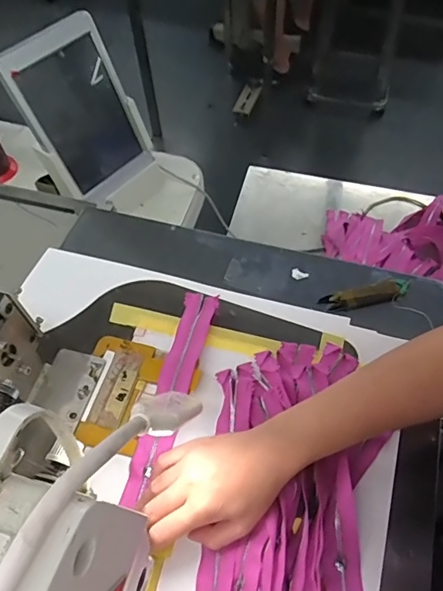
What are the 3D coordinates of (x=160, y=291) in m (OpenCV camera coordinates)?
(-0.068, -0.003, 0.542)

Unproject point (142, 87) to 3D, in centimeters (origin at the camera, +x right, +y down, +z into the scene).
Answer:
(-29.7, -79.3, 192.6)

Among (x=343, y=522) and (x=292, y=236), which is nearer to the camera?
(x=343, y=522)

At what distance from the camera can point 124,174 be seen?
2.533 ft

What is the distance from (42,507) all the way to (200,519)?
8.34 inches

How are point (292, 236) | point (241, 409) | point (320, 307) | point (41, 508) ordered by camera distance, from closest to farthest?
point (41, 508)
point (241, 409)
point (320, 307)
point (292, 236)

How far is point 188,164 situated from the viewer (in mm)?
836

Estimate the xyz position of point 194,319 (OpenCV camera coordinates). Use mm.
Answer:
(-28, 27, 504)

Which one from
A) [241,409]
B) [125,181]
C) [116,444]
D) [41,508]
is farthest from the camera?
[125,181]

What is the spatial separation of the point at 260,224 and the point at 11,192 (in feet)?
1.479

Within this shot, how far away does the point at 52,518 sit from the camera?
0.535 ft

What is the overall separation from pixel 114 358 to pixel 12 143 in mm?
574

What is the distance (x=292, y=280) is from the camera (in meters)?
0.543

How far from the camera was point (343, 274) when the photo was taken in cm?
54.2

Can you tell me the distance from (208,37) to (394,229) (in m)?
1.967

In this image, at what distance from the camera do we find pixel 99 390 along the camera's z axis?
46.2 cm

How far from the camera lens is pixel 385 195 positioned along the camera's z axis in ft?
3.220

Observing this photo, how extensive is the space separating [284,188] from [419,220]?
0.938 feet

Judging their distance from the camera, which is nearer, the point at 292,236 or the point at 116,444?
the point at 116,444

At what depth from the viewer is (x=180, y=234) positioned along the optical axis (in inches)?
23.19

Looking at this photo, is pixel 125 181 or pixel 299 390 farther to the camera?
pixel 125 181

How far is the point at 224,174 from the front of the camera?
2.067m

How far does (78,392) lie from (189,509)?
0.174m
